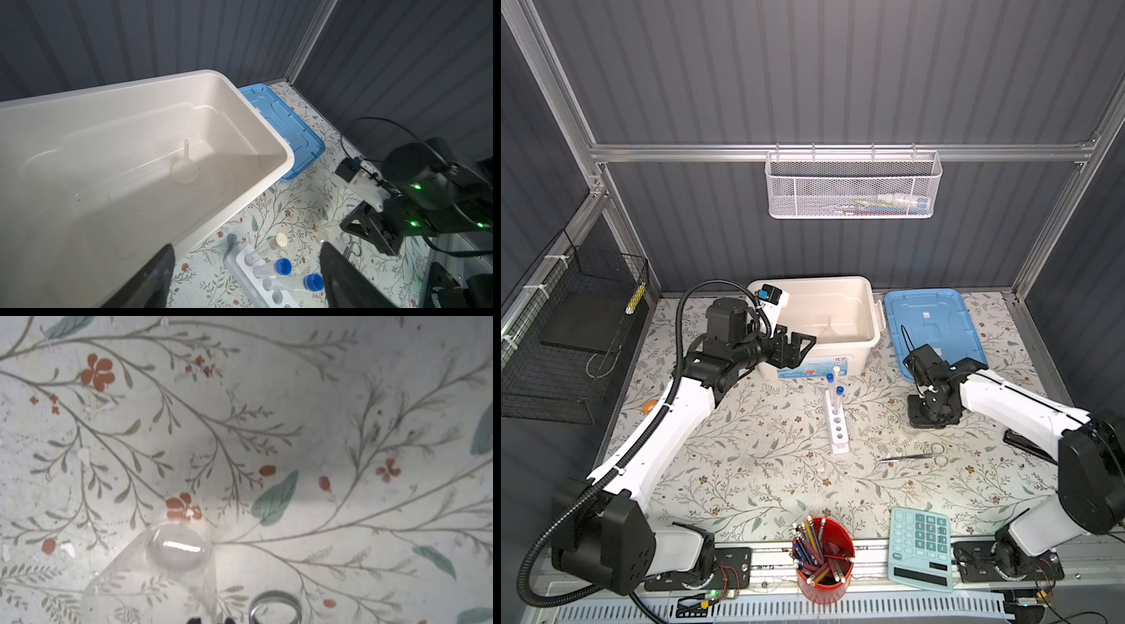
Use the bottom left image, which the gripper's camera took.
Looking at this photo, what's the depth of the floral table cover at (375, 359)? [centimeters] Somewhere near 13.3 centimeters.
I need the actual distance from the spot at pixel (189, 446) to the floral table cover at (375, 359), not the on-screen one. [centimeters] I get 9.6 centimeters.
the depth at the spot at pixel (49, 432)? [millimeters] Around 119 millimeters.
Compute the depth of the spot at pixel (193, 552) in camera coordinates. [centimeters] Roughly 14.2 centimeters from the viewpoint.
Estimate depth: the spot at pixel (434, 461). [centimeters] It's about 14.8 centimeters away.
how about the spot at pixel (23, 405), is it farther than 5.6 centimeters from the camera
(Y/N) Y
